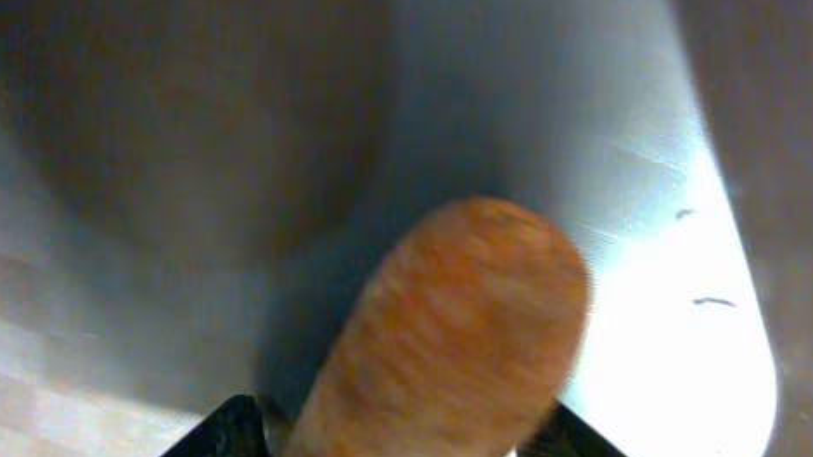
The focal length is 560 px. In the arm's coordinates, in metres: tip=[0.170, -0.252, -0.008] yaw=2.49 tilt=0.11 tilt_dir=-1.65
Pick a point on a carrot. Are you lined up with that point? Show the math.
Carrot: at (448, 362)
Going straight down, the gripper lands at: (380, 424)
Error right in the image ≈ 0.010 m
Error up in the image ≈ 0.023 m
Image right, in the arm's axes = (cos(yaw), sin(yaw)) = (cos(2.49), sin(2.49)) = (-0.795, 0.606)
Image up, in the arm's axes = (-sin(yaw), cos(yaw)) = (-0.606, -0.795)
Move = error right * image right + error up * image up = 0.010 * (-0.795, 0.606) + 0.023 * (-0.606, -0.795) = (-0.022, -0.012) m
Target = tip + move = (0.170, -0.252) + (-0.022, -0.012) = (0.148, -0.264) m
Length of the move = sqrt((-0.022)^2 + (-0.012)^2) = 0.025 m
Lined up (within 0.02 m)? 0.025 >= 0.02, so no
